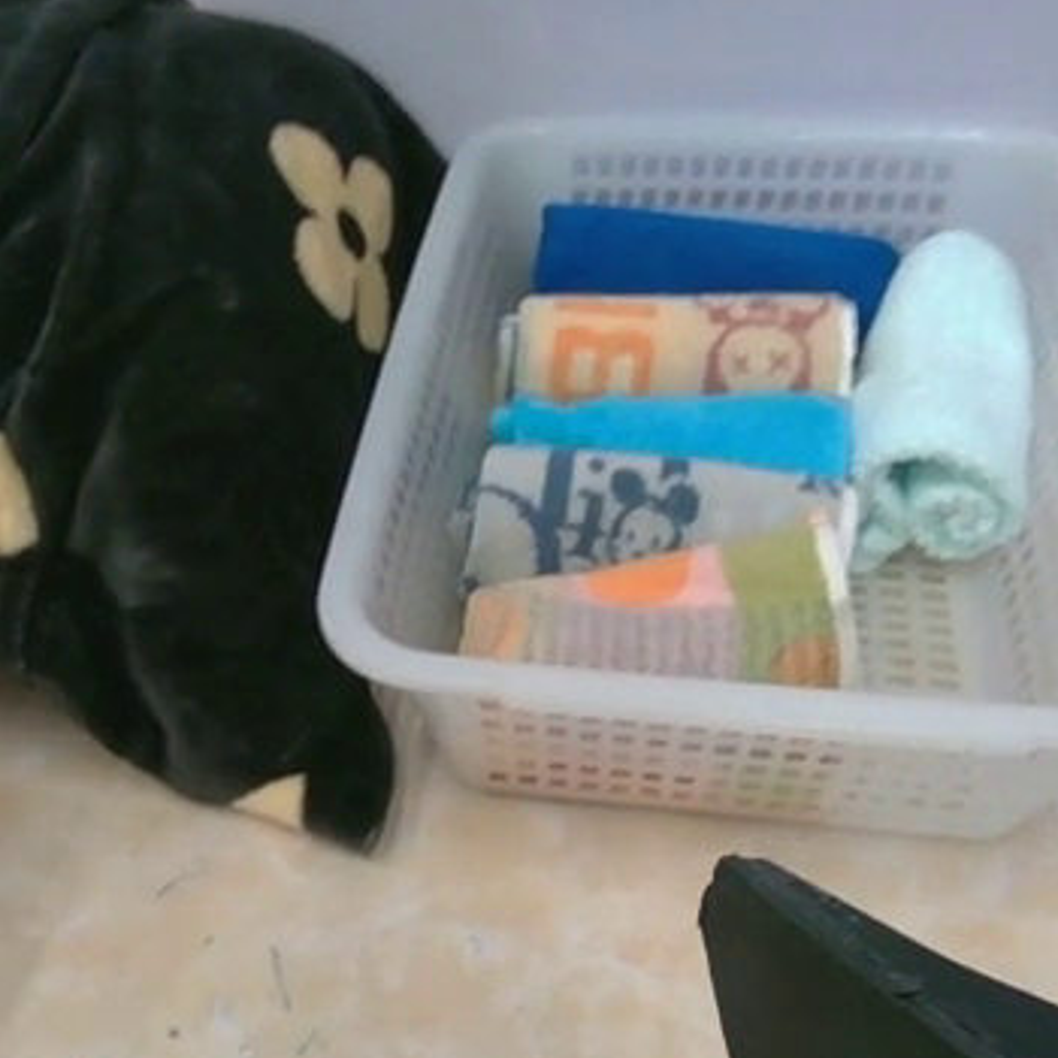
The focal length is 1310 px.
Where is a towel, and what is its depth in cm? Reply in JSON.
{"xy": [941, 403], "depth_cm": 48.0}
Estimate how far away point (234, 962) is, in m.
0.44
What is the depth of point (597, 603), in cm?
44.4
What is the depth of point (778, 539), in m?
0.43
